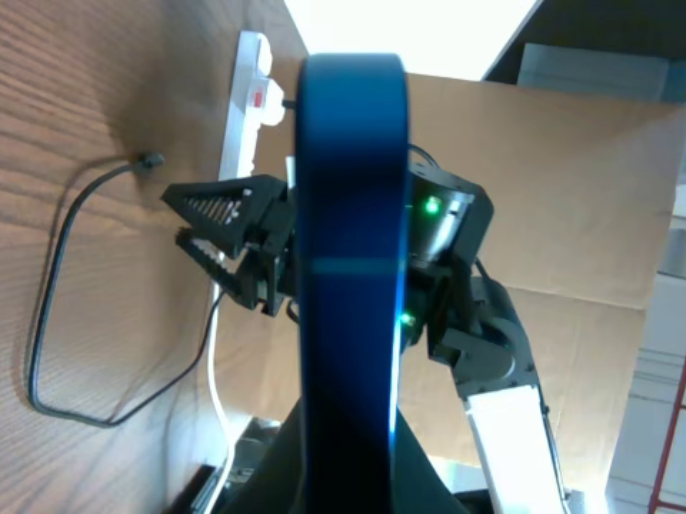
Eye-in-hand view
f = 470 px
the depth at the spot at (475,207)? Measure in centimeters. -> about 30.1 cm
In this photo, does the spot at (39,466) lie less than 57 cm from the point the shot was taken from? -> yes
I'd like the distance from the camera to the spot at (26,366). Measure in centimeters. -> about 29.4 cm
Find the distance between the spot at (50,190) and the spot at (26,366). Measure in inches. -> about 4.5 in
